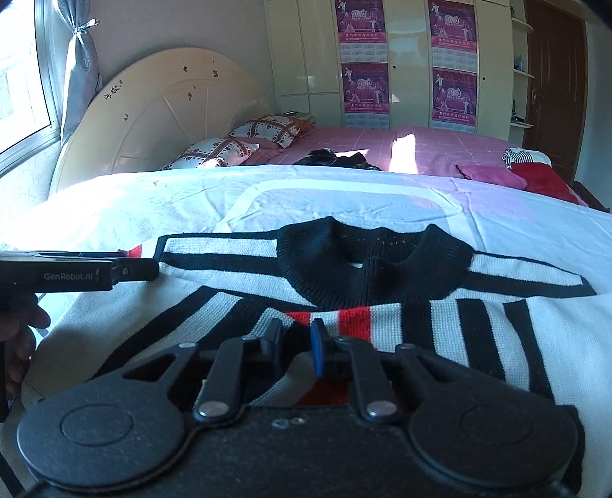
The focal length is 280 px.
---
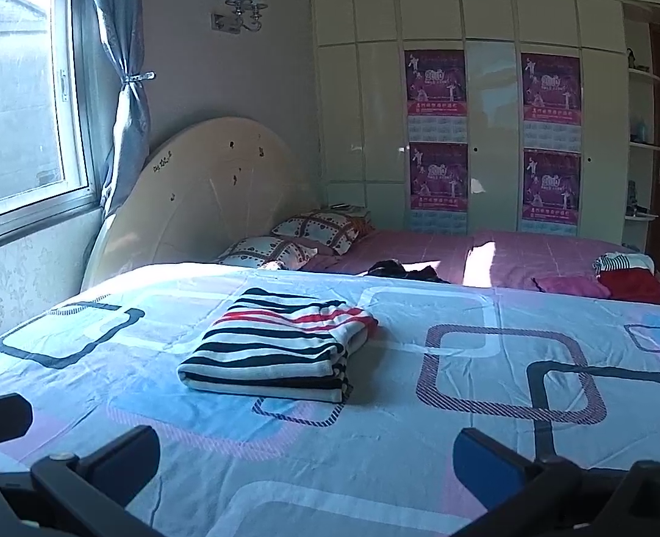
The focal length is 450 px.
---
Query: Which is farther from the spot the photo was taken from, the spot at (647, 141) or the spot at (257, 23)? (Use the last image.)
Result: the spot at (647, 141)
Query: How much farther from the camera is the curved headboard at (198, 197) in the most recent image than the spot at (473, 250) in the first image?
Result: 62.9 inches
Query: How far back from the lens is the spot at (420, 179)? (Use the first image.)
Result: roughly 13.6 inches
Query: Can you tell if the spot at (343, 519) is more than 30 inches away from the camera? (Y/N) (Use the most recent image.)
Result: N
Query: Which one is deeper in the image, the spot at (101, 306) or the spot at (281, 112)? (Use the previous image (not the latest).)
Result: the spot at (281, 112)
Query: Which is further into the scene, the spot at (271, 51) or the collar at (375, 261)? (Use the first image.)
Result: the spot at (271, 51)
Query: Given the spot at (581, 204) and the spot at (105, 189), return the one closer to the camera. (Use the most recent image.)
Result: the spot at (105, 189)
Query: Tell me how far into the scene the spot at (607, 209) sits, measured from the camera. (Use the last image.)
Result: roughly 105.0 inches
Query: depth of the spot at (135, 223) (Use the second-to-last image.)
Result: roughly 13.1 inches
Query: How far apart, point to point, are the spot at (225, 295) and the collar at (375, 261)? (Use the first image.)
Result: roughly 4.4 inches
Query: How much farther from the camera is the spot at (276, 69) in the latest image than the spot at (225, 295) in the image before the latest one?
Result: 90.5 inches
